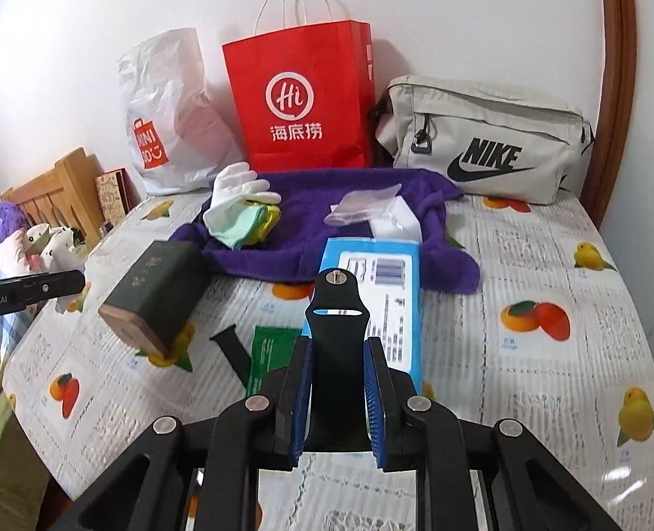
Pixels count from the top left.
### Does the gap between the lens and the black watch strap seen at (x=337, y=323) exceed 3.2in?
Yes.

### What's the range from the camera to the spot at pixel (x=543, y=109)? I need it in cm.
Looks like 33.3cm.

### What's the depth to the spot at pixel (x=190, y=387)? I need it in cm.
Maybe 25.1cm.

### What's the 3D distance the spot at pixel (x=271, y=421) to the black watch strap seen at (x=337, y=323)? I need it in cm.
5.3cm

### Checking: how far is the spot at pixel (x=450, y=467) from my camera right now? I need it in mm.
Maybe 52mm.

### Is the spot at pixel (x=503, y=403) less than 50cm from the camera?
Yes.

